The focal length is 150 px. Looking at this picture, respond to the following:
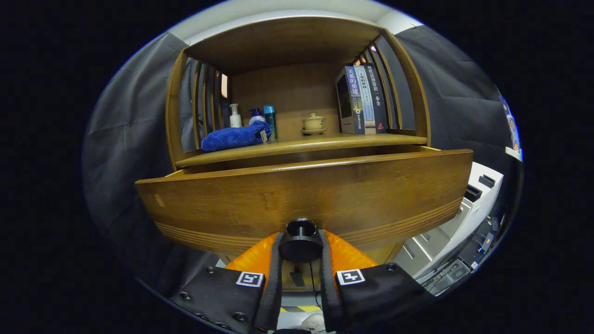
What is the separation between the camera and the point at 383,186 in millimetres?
146

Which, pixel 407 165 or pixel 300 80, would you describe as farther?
pixel 300 80

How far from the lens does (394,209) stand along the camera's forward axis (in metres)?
0.155

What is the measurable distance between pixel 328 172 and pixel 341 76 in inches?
18.44

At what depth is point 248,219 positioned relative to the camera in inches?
6.15

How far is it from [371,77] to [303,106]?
12.31 inches

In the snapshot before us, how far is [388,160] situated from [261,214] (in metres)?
0.149

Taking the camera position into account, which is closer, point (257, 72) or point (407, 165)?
point (407, 165)

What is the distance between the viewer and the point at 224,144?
36.3 centimetres

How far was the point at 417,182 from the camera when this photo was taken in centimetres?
14.4

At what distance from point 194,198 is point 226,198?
0.162ft

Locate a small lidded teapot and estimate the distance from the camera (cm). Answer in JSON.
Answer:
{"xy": [314, 123], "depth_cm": 50.1}

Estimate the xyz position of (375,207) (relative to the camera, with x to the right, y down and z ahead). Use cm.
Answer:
(8.4, 4.4, 15.3)

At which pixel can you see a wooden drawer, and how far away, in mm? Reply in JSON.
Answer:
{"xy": [306, 195], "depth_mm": 148}

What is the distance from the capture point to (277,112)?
580 mm

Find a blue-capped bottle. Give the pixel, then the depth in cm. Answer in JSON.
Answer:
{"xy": [256, 116], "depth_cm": 53.1}

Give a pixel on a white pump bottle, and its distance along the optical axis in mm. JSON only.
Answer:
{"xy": [235, 116], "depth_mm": 536}

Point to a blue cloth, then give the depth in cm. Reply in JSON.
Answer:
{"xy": [234, 137], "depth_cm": 35.7}

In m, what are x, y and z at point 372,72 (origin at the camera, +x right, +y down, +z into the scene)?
(0.225, -0.369, 0.335)

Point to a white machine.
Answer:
[464, 213]

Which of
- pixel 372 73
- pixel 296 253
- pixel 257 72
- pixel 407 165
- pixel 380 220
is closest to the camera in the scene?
pixel 296 253

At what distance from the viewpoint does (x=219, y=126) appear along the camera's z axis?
1.576ft

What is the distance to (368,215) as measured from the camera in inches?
6.15
